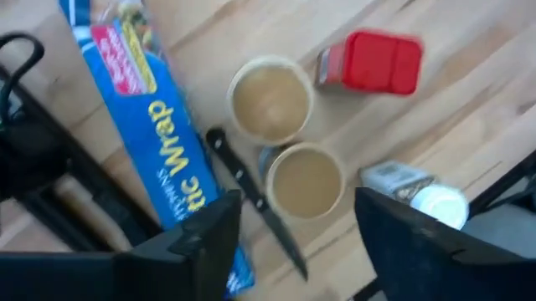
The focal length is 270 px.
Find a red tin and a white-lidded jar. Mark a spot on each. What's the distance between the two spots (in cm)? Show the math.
Red tin: at (373, 62), depth: about 21.6 cm
White-lidded jar: at (423, 199), depth: about 22.0 cm
Gap across the image: about 11.9 cm
Depth gap = 22.0 - 21.6 = 0.4 cm
Distance = sqrt(gap across the image^2 + depth gap^2) = sqrt(11.9^2 + 0.4^2) = 11.9 cm
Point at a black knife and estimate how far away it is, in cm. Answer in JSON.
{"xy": [254, 198], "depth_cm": 30.2}
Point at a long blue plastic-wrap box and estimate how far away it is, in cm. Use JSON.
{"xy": [151, 125], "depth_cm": 22.4}
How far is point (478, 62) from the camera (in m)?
0.315
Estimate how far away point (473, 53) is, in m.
0.313
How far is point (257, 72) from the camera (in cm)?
17.7
